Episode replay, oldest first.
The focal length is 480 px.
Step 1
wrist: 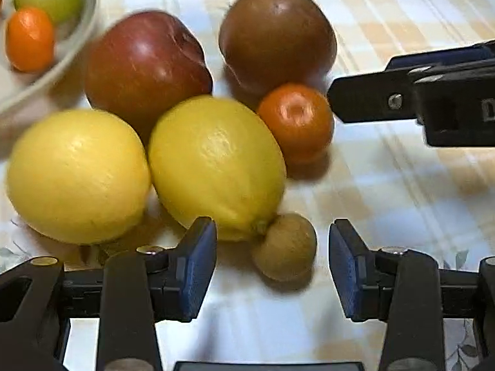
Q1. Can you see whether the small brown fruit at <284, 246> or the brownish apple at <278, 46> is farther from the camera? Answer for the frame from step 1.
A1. the brownish apple

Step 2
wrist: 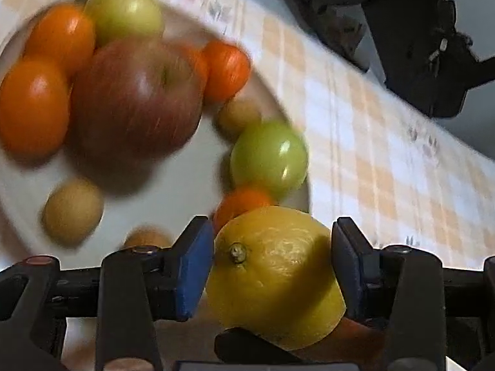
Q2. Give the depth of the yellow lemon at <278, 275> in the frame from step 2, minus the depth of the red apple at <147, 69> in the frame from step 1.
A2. -61 millimeters

